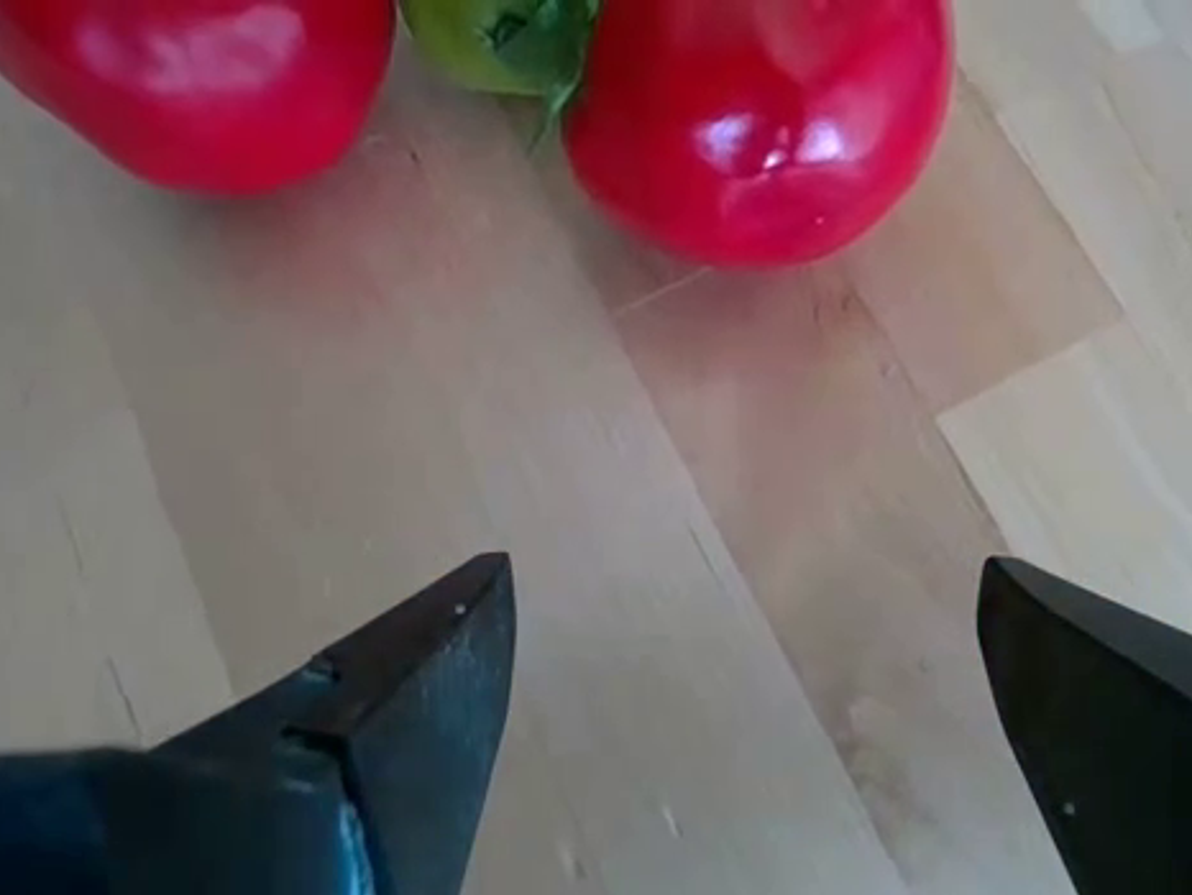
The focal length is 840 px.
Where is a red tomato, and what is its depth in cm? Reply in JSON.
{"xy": [750, 129], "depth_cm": 12.7}
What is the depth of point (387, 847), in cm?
6.6
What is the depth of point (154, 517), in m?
0.16
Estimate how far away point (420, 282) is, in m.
0.17
